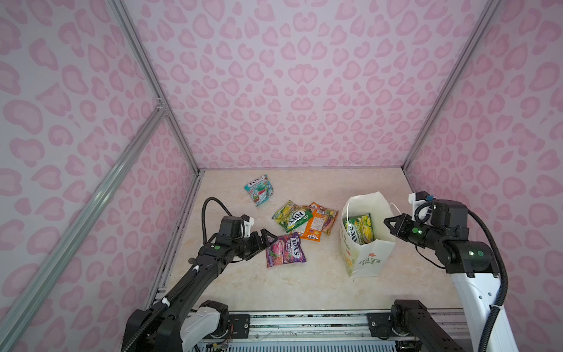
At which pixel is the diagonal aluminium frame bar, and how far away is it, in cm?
(116, 168), 68.1 cm
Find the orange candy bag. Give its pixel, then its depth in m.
(322, 220), 0.964 m
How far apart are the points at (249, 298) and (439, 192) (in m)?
0.951
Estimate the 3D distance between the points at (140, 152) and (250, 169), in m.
0.564
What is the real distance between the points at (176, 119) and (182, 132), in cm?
7.3
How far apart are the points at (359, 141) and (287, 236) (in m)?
0.621
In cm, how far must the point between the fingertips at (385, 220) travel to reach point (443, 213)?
20.6
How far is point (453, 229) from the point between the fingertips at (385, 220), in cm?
22.1
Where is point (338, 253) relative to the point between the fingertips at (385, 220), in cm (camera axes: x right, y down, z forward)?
-10.3, 17.1, 21.5
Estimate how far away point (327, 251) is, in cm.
92.3
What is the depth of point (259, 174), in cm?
120.3
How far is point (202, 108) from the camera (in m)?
0.984
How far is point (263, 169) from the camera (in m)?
1.244
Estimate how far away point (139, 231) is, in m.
0.820
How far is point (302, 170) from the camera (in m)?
1.228
